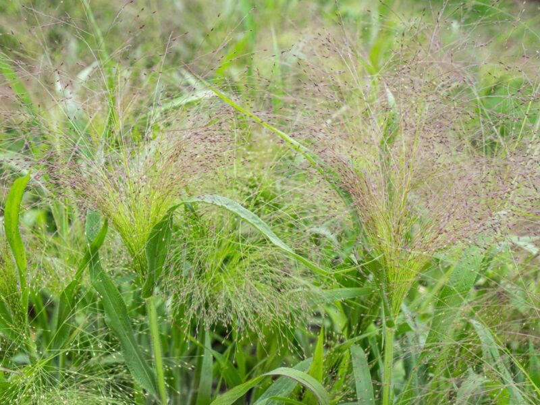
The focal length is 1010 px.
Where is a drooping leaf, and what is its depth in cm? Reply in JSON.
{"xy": [256, 225], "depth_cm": 103.7}
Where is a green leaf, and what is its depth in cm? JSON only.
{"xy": [119, 318], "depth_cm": 115.2}
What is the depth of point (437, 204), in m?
1.09
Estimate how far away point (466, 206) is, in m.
1.07
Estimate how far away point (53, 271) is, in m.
1.29
